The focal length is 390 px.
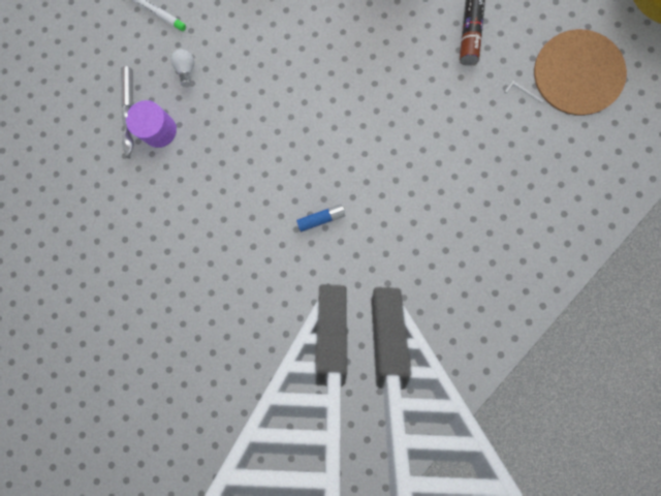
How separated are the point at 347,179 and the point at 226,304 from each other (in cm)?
18.4

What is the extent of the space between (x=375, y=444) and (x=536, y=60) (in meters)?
0.435

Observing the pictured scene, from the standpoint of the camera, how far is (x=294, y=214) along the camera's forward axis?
1.363 ft

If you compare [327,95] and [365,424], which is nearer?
[365,424]

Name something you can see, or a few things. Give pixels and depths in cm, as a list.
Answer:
- coaster (579, 72): 41.2 cm
- battery (320, 218): 40.0 cm
- pen (161, 14): 43.3 cm
- hex key (523, 90): 41.4 cm
- bulb (183, 65): 41.5 cm
- cylinder (151, 124): 39.9 cm

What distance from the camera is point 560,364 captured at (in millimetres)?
1145

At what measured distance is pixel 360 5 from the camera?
1.421ft

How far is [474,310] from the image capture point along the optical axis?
0.399 meters

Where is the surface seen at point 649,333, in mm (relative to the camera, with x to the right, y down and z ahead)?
(935, 250, 1142)

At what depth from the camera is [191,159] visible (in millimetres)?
426

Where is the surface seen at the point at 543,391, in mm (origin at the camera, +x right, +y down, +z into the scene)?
(625, 419, 1140)

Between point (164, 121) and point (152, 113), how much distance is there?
1.5cm

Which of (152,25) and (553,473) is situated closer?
(152,25)

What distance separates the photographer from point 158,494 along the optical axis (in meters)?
0.396

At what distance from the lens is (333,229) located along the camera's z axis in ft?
1.352

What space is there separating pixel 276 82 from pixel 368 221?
185mm

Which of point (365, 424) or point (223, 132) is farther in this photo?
point (223, 132)

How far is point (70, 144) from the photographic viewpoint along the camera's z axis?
17.06 inches
